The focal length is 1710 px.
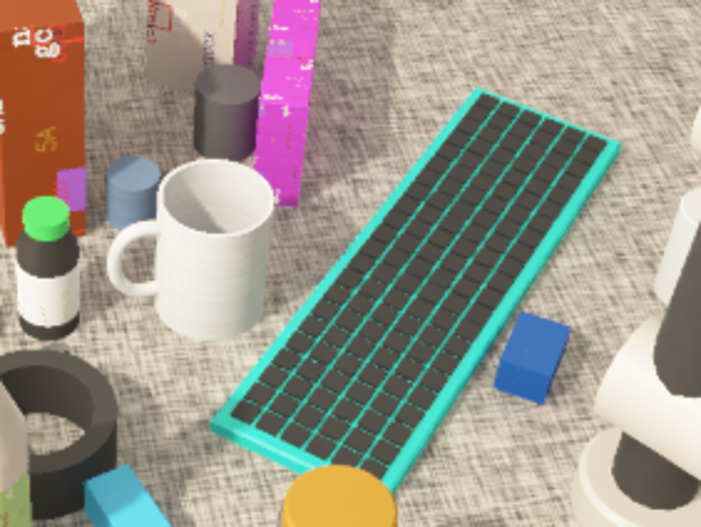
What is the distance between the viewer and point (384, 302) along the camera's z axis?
1.232m

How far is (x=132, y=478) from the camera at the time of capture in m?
1.071

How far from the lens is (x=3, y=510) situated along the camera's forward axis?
0.961 meters

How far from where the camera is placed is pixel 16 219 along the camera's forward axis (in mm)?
1237

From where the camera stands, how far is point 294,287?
1.256m

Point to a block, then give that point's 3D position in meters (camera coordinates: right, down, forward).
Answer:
(530, 356), at (0.124, 0.064, 1.189)

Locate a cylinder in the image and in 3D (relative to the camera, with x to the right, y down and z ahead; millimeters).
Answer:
(227, 113), at (-94, -115, 1313)

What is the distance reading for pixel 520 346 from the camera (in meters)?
1.195

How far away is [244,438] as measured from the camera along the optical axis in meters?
1.132

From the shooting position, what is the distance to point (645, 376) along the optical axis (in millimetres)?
1039
